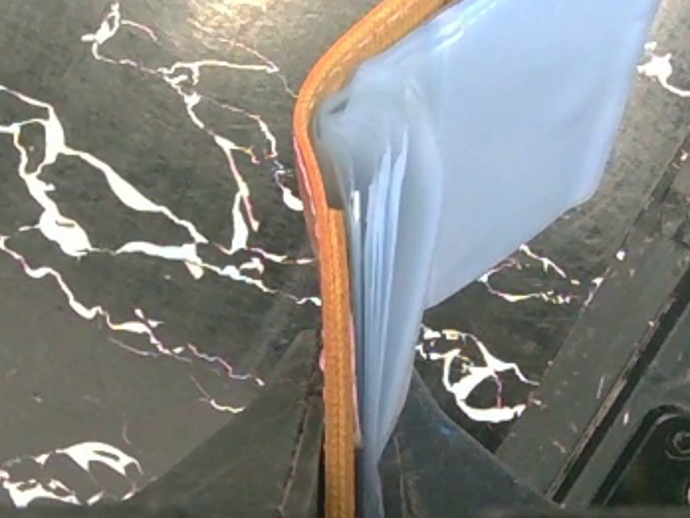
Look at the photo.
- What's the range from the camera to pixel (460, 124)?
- The depth is 13 centimeters.
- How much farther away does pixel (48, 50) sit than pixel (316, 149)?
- By about 20 centimeters.
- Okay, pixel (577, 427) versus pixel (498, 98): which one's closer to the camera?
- Pixel (498, 98) is closest.
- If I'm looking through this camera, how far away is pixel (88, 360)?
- Pixel (88, 360) sits about 33 centimeters away.
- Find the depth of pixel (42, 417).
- 33 centimeters, roughly.
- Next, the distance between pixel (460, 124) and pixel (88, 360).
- Somewhere around 23 centimeters.
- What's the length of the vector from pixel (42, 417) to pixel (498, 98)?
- It comes to 26 centimeters.
